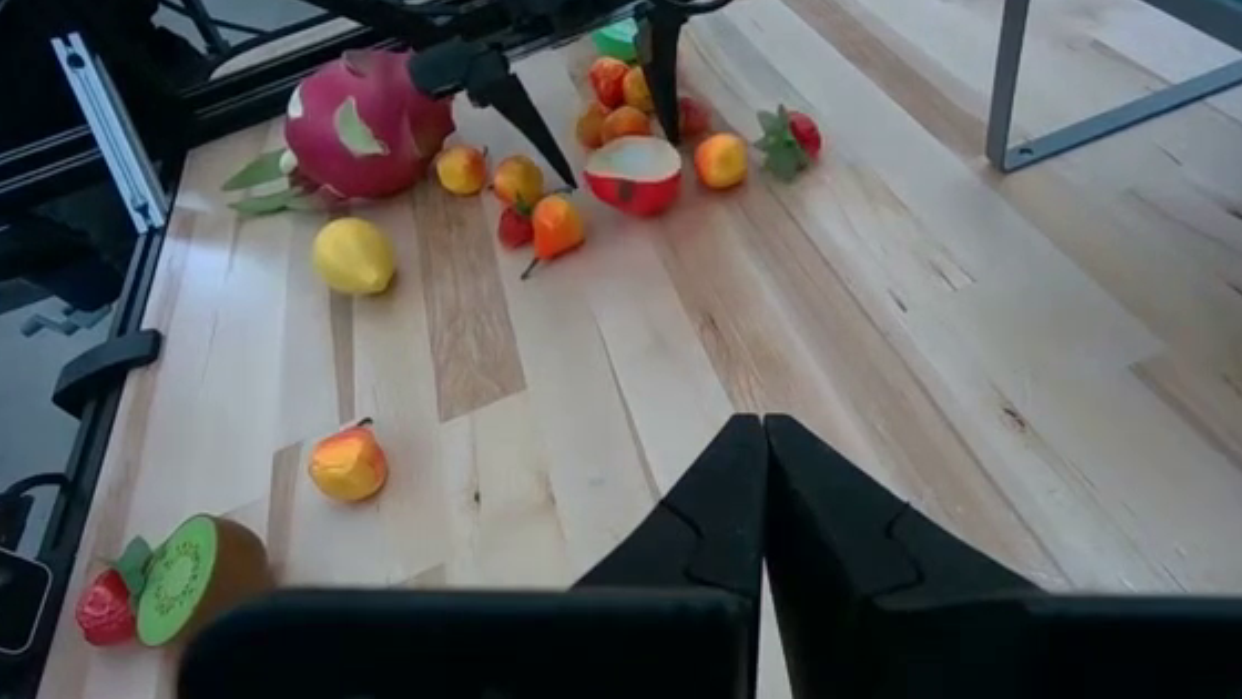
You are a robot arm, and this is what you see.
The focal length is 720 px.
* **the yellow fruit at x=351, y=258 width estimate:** 1.7 inches
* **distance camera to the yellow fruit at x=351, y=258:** 16.0 inches
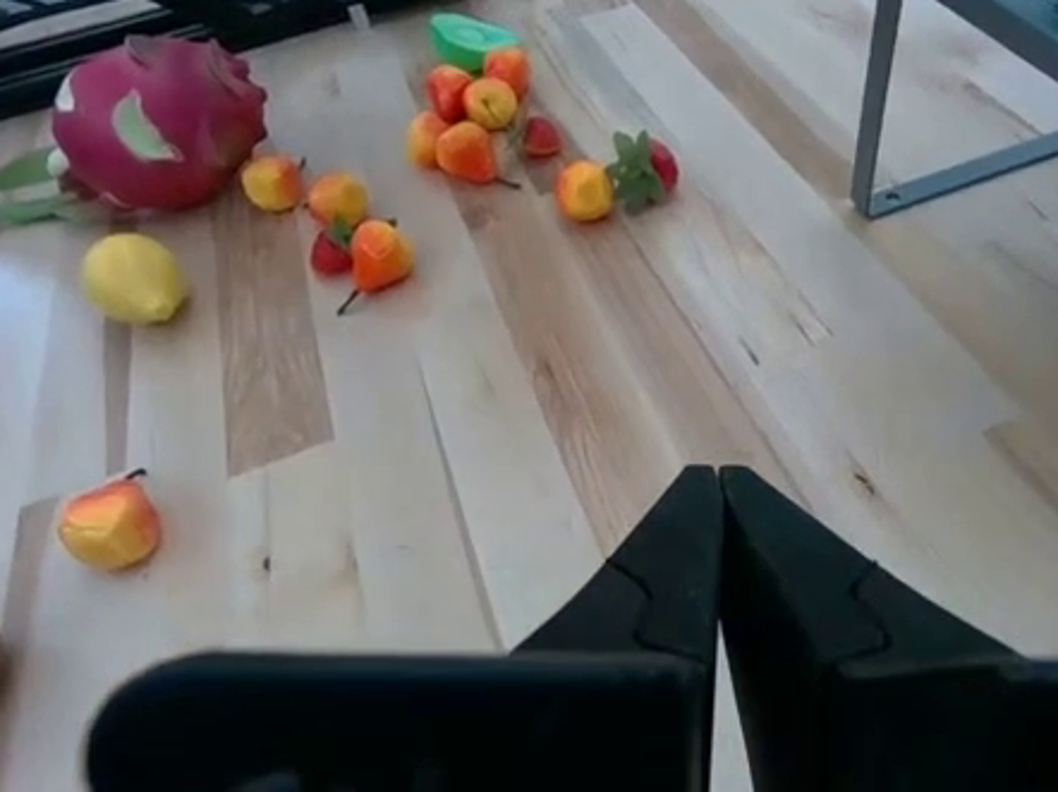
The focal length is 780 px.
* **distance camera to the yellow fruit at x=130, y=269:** 14.7 inches
